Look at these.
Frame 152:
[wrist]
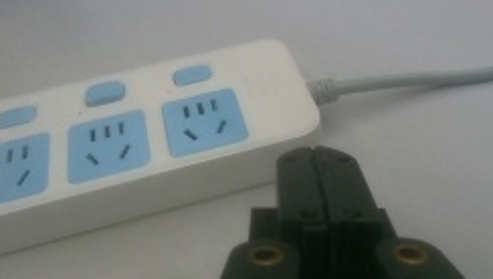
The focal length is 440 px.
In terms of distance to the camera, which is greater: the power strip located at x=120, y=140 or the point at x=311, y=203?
Looks like the power strip located at x=120, y=140.
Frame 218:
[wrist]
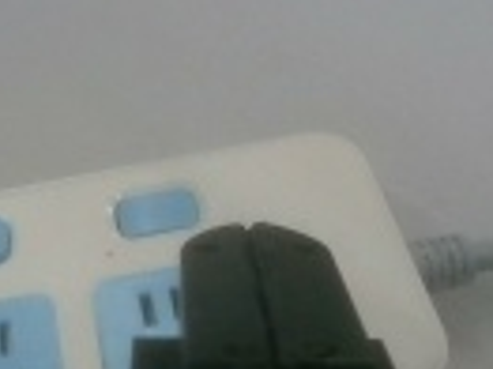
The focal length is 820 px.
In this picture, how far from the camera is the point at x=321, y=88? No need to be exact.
I'd estimate 0.25 meters.
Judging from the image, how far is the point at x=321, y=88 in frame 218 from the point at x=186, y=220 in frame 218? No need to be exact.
I'd say 0.09 meters.
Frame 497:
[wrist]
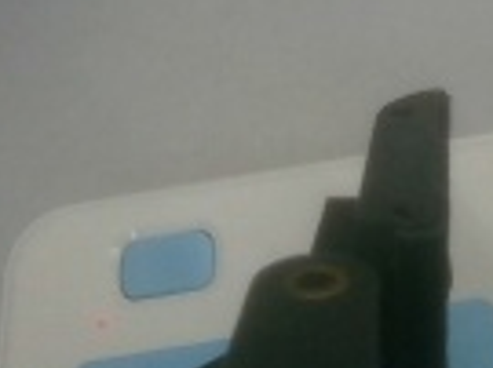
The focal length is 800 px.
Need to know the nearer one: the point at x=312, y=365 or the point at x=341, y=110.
The point at x=312, y=365, I think.
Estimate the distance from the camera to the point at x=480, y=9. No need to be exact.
Maybe 0.19 meters.
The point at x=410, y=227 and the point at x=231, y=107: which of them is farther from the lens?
The point at x=231, y=107 lies farther out.
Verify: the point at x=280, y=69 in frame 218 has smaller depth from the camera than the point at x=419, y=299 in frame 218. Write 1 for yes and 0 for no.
0
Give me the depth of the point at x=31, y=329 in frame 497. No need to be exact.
Depth: 0.16 meters.
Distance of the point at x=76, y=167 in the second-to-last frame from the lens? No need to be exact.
Around 0.23 meters.
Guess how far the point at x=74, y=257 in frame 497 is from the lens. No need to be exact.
0.16 meters.
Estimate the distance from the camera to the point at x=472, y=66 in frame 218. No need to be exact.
0.26 meters, roughly.
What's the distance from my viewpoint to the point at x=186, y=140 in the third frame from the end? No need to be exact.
The camera is 0.19 meters from the point at x=186, y=140 in the third frame from the end.
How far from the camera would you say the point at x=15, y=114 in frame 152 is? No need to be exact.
It's roughly 0.21 meters from the lens.
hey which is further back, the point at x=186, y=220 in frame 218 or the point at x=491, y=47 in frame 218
The point at x=491, y=47 in frame 218 is the more distant one.
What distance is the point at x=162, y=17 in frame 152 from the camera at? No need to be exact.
It's roughly 0.30 meters from the lens.
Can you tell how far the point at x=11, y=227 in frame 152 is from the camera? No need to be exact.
Estimated at 0.18 meters.
